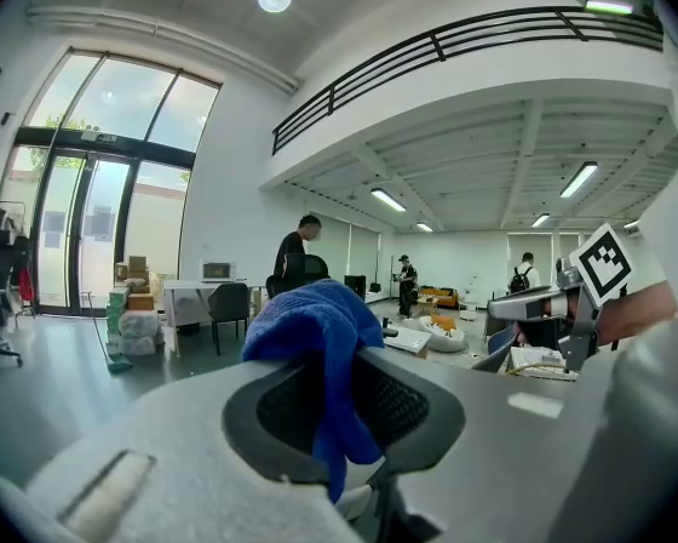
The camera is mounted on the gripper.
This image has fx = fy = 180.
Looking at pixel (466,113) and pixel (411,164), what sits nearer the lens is pixel (466,113).
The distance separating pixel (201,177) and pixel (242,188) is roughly 0.63 m.
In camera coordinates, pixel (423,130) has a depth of 1.92 m.
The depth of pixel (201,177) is 1.99 m.
